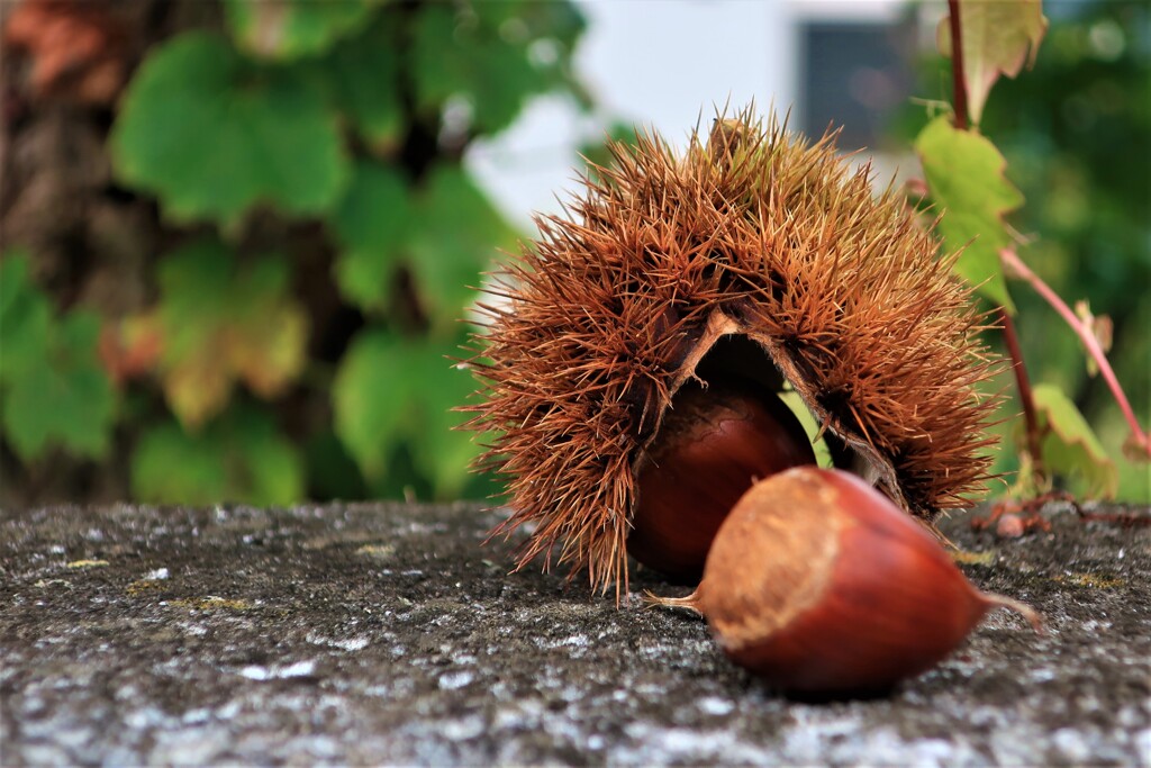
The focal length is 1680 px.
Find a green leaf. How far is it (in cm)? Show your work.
Pixel: (226, 134)
Edge pixels: (123, 104), (347, 171)
Apparent size = sqrt((347 - 123)^2 + (171 - 104)^2) = 234 px
Physical size ≈ 5.5 cm
Distance from the camera = focal length * physical size / apparent size = 1680 * 5.5 / 234 = 39.5 cm
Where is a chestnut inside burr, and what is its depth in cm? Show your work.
Pixel: (710, 458)
Edge pixels: (651, 566), (766, 361)
Apparent size = sqrt((766 - 651)^2 + (566 - 361)^2) = 235 px
Physical size ≈ 3.0 cm
Distance from the camera = focal length * physical size / apparent size = 1680 * 3.0 / 235 = 21.4 cm
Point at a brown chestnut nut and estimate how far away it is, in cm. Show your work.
Pixel: (833, 587)
Edge pixels: (709, 560), (1038, 629)
Apparent size = sqrt((1038 - 709)^2 + (629 - 560)^2) = 336 px
Physical size ≈ 3.6 cm
Distance from the camera = focal length * physical size / apparent size = 1680 * 3.6 / 336 = 18.0 cm
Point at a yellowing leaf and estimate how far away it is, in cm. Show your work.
Pixel: (970, 200)
Edge pixels: (945, 117), (1007, 308)
Apparent size = sqrt((1007 - 945)^2 + (308 - 117)^2) = 201 px
Physical size ≈ 2.9 cm
Distance from the camera = focal length * physical size / apparent size = 1680 * 2.9 / 201 = 24.2 cm
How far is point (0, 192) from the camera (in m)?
0.453
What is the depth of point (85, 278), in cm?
44.8
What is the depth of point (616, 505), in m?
0.211
